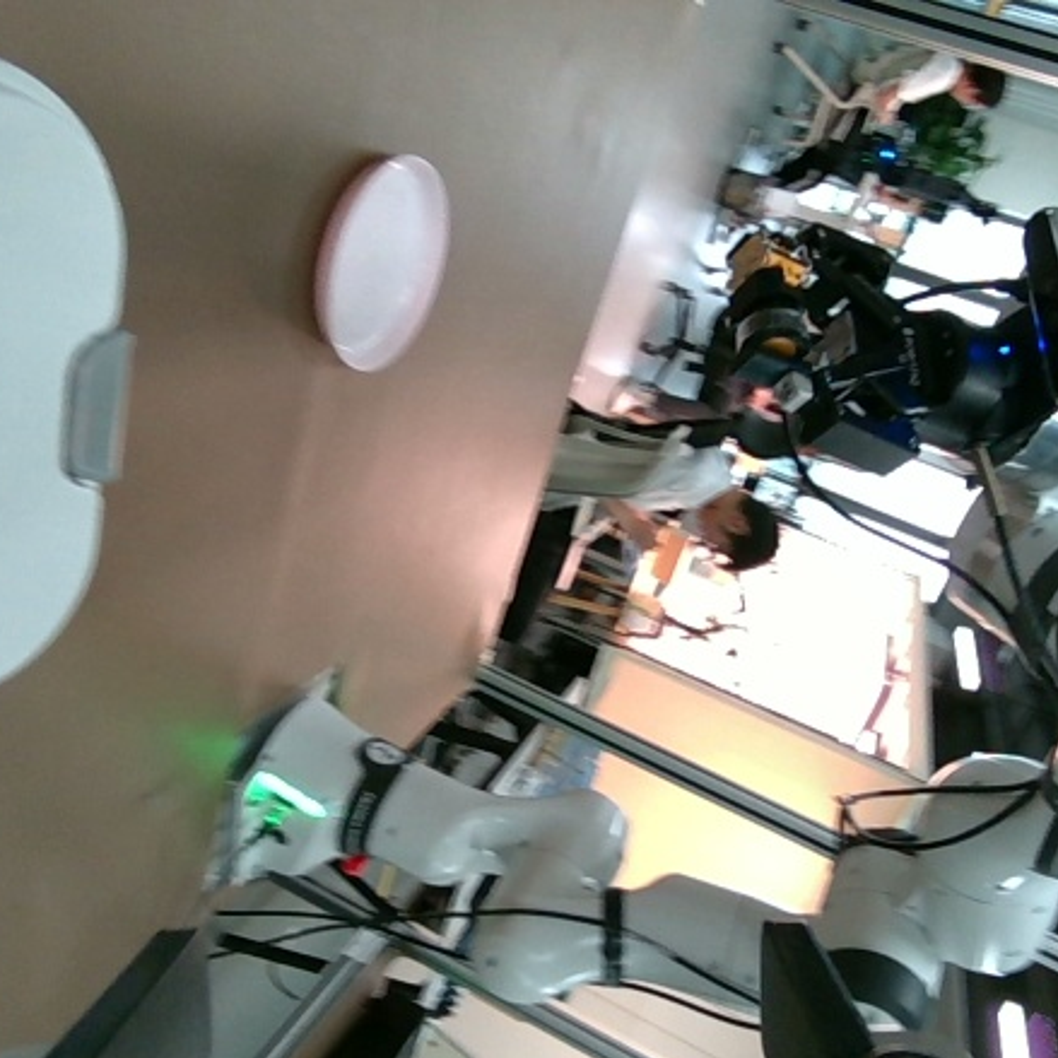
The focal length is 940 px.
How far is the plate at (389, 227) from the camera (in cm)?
77.5
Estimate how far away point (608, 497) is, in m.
2.16
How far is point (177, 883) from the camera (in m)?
0.95
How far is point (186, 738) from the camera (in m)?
0.85
